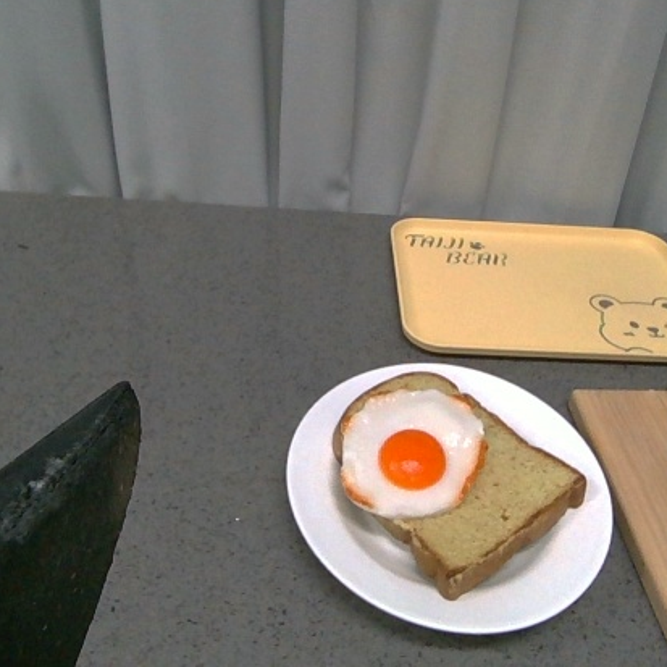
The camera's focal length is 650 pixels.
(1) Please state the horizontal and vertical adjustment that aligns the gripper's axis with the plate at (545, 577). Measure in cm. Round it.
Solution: right 10cm / down 25cm
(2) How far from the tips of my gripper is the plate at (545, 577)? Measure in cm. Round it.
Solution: approx. 31cm
